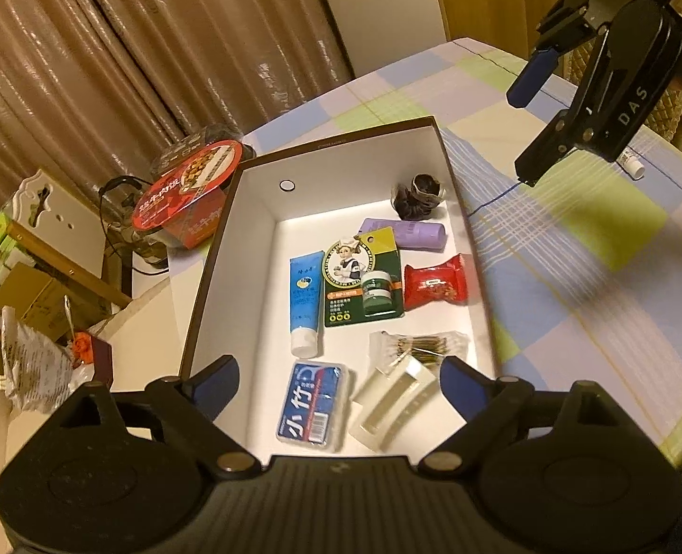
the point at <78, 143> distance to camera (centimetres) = 114.2
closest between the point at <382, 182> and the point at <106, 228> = point at <382, 182>
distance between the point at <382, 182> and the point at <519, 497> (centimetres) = 41.3
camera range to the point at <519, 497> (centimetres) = 4.7
